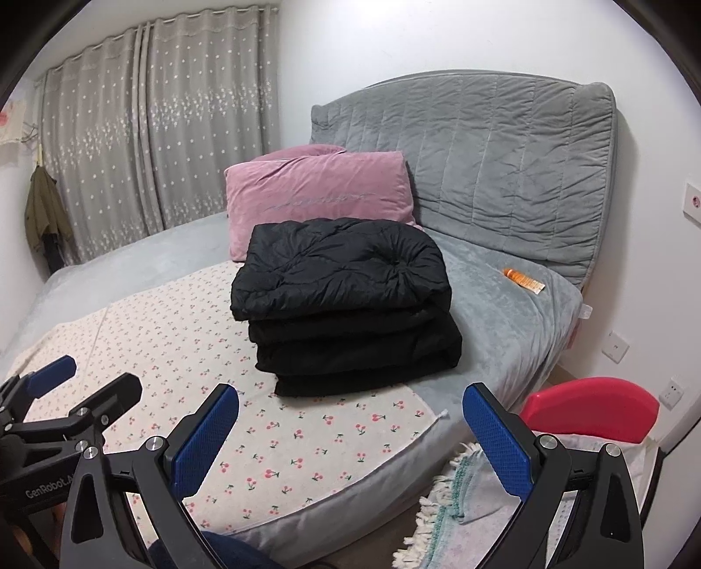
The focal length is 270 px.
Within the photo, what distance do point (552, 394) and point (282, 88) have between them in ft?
9.339

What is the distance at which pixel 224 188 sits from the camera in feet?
7.026

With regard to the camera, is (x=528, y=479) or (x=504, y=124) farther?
(x=504, y=124)

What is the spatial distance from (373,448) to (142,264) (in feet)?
3.624

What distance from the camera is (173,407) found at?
0.354 meters

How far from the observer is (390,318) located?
36.0 centimetres

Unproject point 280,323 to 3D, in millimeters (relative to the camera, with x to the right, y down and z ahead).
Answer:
(-92, 21, 337)

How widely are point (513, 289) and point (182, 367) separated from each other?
0.767 metres

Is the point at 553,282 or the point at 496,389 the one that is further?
the point at 553,282

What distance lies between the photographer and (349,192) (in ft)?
2.561

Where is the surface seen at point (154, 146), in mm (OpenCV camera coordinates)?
(-1715, -1394, 1558)

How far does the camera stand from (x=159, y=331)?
521 millimetres

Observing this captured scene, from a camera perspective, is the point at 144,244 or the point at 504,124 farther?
the point at 144,244

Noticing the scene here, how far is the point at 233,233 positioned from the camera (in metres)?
0.784

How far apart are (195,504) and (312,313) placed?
29.9 cm

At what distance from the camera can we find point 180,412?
1.141 feet

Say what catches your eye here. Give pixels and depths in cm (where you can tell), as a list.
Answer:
- fringed rug [443,517]: 29.1 cm
- orange tube [524,280]: 60.7 cm
- black padded garment [346,302]: 33.7 cm
- grey quilted headboard [504,166]: 63.9 cm
- red stool [592,412]
- pink pillow [320,197]: 76.4 cm

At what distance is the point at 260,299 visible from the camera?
1.057 feet
